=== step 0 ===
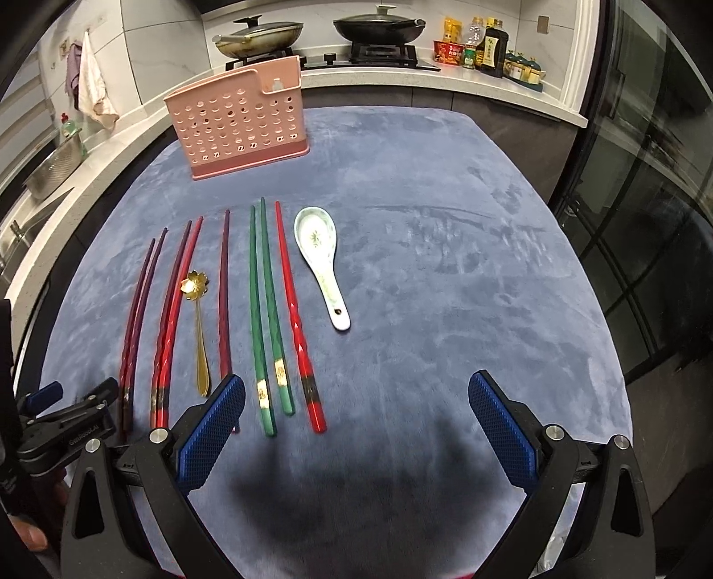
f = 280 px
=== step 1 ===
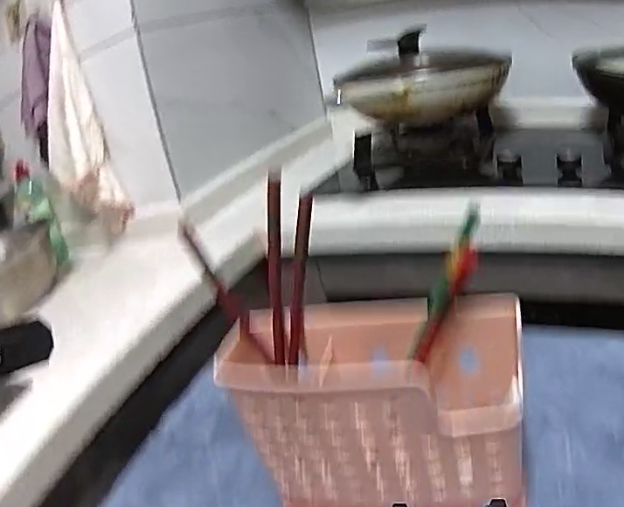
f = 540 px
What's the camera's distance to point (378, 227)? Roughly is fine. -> 746 mm.
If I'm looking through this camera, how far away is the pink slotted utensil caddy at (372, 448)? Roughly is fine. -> 314 mm.
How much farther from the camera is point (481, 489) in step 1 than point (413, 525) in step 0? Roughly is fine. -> 186 mm.
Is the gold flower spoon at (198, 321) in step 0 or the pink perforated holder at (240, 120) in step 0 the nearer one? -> The gold flower spoon.
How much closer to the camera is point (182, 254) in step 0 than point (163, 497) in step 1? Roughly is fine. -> 191 mm.
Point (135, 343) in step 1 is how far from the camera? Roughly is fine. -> 607 mm.
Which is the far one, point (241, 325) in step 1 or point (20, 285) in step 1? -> Point (20, 285) in step 1.
